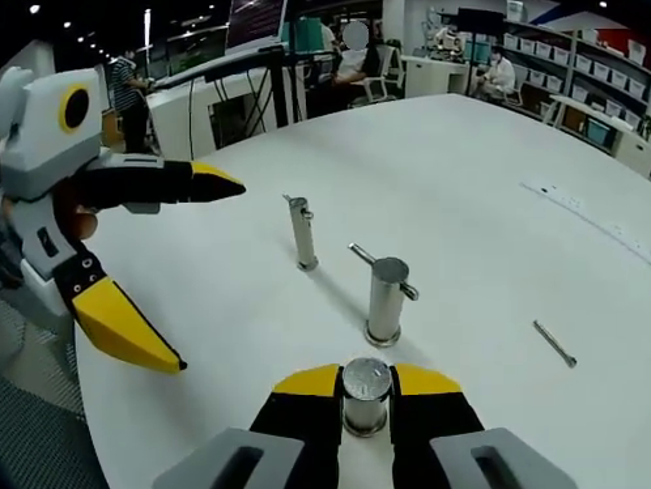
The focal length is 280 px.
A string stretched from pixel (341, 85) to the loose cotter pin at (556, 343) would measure 2.443 metres.
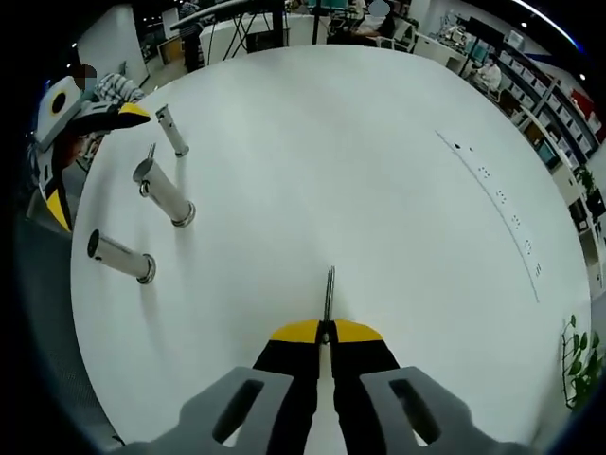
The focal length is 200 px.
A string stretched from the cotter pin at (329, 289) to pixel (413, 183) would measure 0.133 metres.
